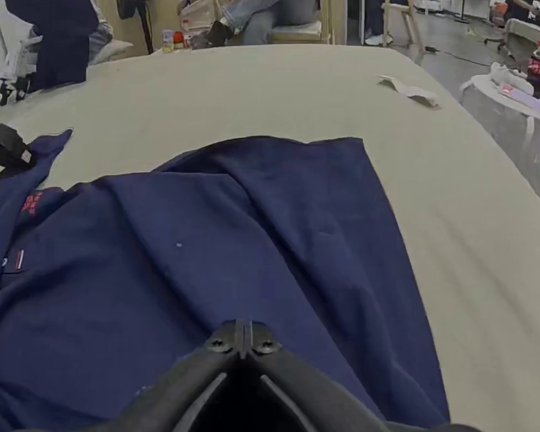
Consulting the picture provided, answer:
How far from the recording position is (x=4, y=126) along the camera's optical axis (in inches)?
12.39

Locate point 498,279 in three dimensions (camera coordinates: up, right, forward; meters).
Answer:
(-0.062, 0.215, 0.238)

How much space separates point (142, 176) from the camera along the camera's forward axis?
313 mm

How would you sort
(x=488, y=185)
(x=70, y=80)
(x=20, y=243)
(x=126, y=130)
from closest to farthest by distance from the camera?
1. (x=20, y=243)
2. (x=488, y=185)
3. (x=126, y=130)
4. (x=70, y=80)

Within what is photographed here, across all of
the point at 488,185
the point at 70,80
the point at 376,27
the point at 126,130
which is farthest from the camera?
the point at 376,27

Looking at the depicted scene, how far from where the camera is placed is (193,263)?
0.237m

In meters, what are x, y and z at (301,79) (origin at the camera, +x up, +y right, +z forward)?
(0.287, 0.071, 0.614)

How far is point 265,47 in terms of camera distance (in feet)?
2.843

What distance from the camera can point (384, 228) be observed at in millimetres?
281

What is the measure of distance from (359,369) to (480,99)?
801 millimetres

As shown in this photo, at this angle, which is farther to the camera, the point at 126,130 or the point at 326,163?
the point at 126,130

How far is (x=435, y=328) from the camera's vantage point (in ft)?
0.696

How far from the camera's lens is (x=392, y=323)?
8.33 inches

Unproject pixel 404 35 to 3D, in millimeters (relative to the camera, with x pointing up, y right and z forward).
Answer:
(1954, 1538, 2847)

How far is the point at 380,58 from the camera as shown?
762 mm

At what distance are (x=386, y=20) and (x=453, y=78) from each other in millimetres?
947

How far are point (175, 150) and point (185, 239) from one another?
0.671ft

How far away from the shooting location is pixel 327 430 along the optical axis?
64 millimetres

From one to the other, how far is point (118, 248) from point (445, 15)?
25.814 ft

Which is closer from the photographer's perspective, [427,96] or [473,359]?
[473,359]

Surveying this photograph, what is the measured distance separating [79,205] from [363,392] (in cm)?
31.5

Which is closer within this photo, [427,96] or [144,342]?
[144,342]

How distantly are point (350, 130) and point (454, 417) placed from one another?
1.258 feet
